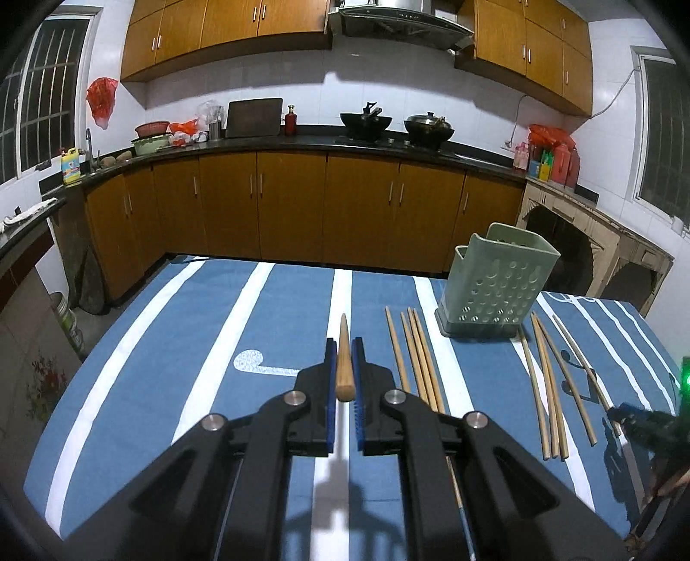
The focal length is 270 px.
<question>If I drew a straight line from the holder at (496, 289) to the table at (173, 345), how long would it be? [centimeters]</question>
<answer>The actual distance between the holder at (496, 289) and the table at (173, 345) is close to 39.6 cm.</answer>
<question>How far away from the viewer does the holder at (496, 289) sit? [centimeters]</question>
<answer>Relative to the camera, the holder at (496, 289) sits at a depth of 28.3 cm.</answer>
<question>how far past the table at (173, 345) is the spot at (464, 200), depth-wise
[centimeters]</question>
<answer>Along the optical axis, the spot at (464, 200) lies beyond the table at (173, 345) by 108.1 cm.</answer>
<question>Which is nearer to the camera, would you say: the spot at (555, 200) or the spot at (123, 363)?</question>
<answer>Looking at the spot at (555, 200) and the spot at (123, 363), what sits nearer the lens is the spot at (123, 363).</answer>
<question>Determine whether the spot at (167, 317) or the spot at (203, 199) is closer to the camera.</question>
<answer>Between the spot at (203, 199) and the spot at (167, 317), the nearer to the camera turns out to be the spot at (167, 317).</answer>
<question>So is the spot at (159, 442) further from the camera than 30 cm, would you say? Answer yes or no.</question>
<answer>No</answer>
<question>Determine whether the spot at (205, 236) is located at a distance greater than 250 cm from the camera. Answer yes or no.</question>
<answer>No</answer>
